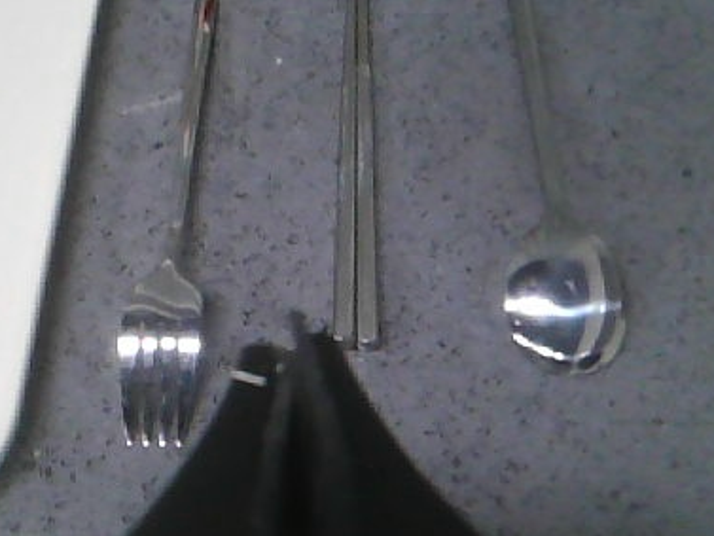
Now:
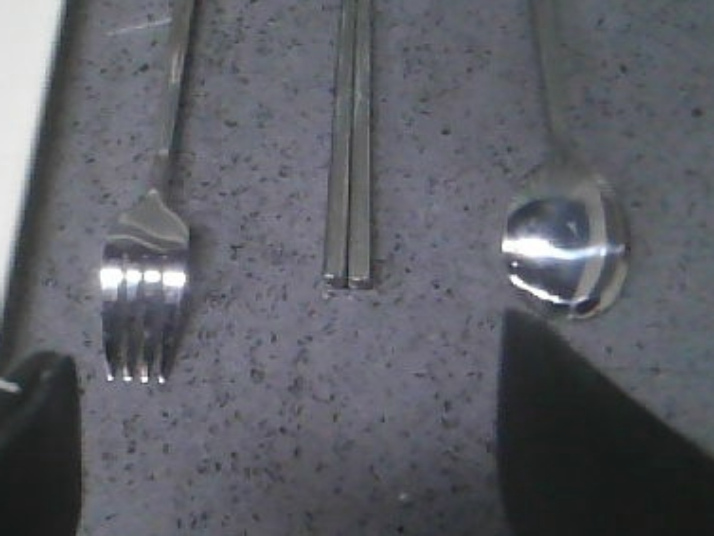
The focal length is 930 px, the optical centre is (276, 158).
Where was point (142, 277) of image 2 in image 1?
[159, 344]
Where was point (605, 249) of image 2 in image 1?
[603, 305]
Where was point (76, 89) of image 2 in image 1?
[94, 168]
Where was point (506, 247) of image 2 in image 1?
[508, 306]
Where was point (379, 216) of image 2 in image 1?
[385, 280]
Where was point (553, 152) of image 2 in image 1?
[550, 214]
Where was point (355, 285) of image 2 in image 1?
[363, 346]
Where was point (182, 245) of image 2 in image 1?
[196, 312]
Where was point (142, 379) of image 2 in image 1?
[160, 444]
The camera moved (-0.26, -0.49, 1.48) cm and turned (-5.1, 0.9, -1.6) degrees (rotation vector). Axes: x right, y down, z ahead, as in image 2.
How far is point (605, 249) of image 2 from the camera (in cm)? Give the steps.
Same point in image 1: (603, 305)
Lens distortion: small
Without the rotation = (603, 305) rotated by (5.1, -0.9, 1.6) degrees = (580, 229)
Shift in x = 580 - 605 = -25 px
Pixels from centre = 580 - 276 = 304 px
Depth = (focal length × move right - pixels from centre × move ahead) / shift = (930 × (-0.26) - 304 × 1.48) / (-25) = (-241.8 - 449.92) / (-25) = -691.72 / (-25) = 27.7 cm
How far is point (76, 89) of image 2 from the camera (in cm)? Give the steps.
Same point in image 1: (94, 168)
Lens distortion: small
Without the rotation = (94, 168) rotated by (5.1, -0.9, 1.6) degrees = (79, 80)
Shift in y = 80 - 89 = -9 px, too small to triangulate
Estimated depth ≈ 31.1 cm
